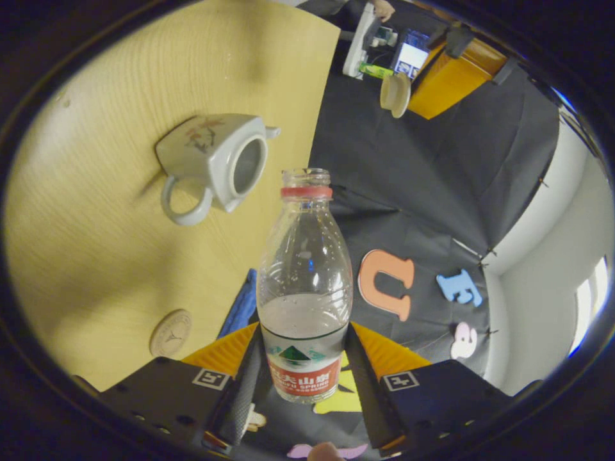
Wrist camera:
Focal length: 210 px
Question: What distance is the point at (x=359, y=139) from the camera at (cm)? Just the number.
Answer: 89.9

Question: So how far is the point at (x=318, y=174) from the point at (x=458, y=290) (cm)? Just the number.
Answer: 125.8

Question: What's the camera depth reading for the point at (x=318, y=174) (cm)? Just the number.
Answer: 10.7

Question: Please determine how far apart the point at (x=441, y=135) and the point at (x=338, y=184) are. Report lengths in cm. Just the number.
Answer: 73.0

